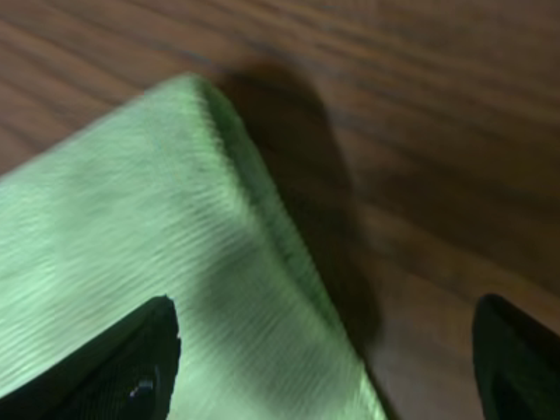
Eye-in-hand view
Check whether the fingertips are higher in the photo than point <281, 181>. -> No.
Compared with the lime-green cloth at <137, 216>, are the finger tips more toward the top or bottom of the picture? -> Bottom.
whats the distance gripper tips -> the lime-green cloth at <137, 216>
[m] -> 0.064 metres.
